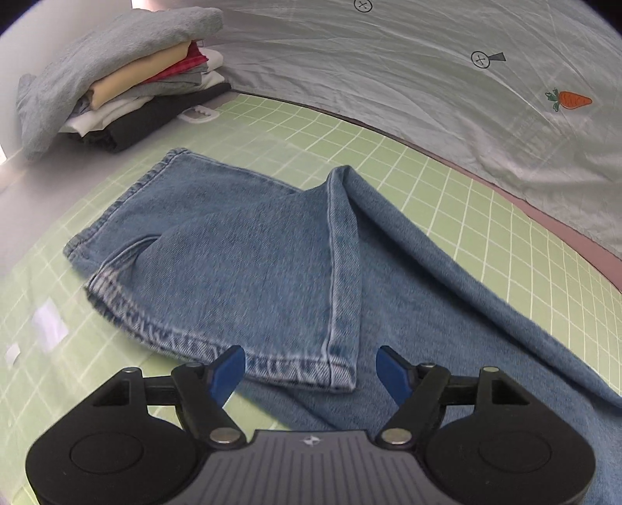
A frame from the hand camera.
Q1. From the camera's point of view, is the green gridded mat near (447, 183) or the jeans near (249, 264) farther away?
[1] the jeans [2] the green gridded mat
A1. [2] the green gridded mat

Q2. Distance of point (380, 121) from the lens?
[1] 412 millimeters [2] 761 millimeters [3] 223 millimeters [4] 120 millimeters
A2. [1] 412 millimeters

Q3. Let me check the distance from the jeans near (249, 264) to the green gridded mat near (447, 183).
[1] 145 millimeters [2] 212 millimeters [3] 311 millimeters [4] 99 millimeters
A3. [3] 311 millimeters

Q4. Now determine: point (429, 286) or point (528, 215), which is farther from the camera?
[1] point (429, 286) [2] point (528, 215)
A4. [2] point (528, 215)

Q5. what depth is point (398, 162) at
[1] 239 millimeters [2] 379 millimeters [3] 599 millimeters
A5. [2] 379 millimeters

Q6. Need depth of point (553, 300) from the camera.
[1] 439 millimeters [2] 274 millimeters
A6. [2] 274 millimeters

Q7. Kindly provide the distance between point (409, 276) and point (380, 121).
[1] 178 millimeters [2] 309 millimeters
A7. [2] 309 millimeters

